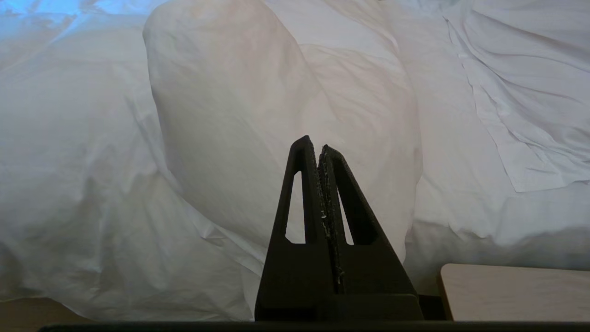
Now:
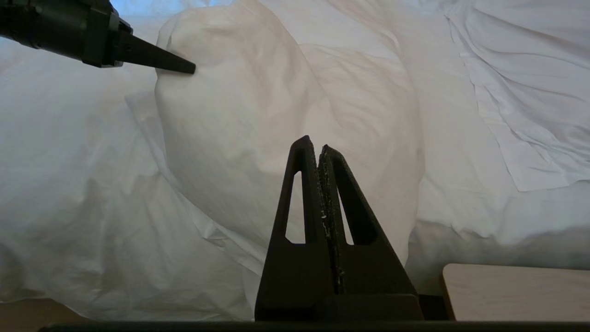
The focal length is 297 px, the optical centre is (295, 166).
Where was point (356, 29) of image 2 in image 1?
[355, 30]
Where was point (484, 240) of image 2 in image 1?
[481, 240]
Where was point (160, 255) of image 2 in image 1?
[158, 254]
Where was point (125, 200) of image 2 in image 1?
[123, 200]
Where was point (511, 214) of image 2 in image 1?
[508, 215]
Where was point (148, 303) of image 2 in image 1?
[146, 302]
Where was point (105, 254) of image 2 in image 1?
[104, 253]
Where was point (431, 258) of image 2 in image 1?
[428, 258]
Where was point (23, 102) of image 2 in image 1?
[22, 101]
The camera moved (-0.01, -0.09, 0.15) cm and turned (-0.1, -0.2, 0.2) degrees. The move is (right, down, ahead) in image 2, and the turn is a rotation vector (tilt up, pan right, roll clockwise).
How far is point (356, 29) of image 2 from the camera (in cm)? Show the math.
In image 1: (355, 30)
Lens distortion: small
Without the rotation = (355, 30) rotated by (0.1, 0.2, -0.2) degrees = (356, 29)
Disparity in x = 356 − 356 = 0 px, too small to triangulate
Estimated depth ≈ 57.0 cm
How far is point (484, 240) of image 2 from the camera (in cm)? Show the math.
In image 1: (481, 240)
Lens distortion: small
Without the rotation = (481, 240) rotated by (0.1, 0.2, -0.2) degrees = (483, 239)
Disparity in x = 483 − 484 = -1 px, too small to triangulate
Estimated depth ≈ 43.1 cm
